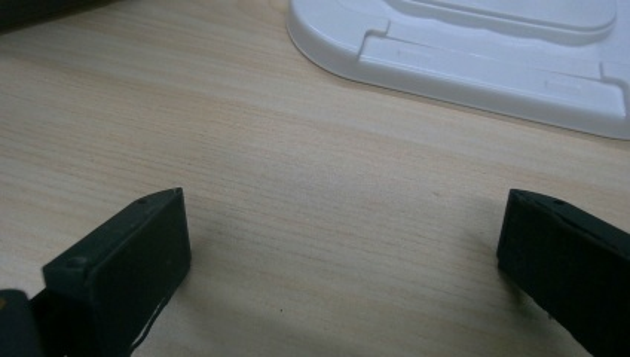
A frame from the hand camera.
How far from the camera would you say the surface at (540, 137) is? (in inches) about 5 inches
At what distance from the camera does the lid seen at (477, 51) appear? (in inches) about 5 inches
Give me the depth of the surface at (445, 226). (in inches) about 4 inches
